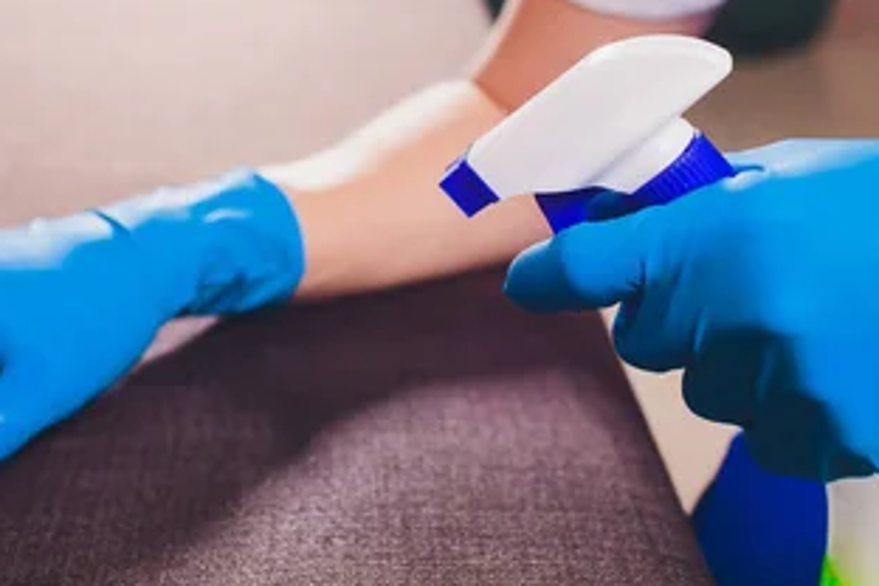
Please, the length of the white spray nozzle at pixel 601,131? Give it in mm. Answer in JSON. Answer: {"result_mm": 94}
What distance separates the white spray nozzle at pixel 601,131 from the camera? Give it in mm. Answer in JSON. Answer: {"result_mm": 607}
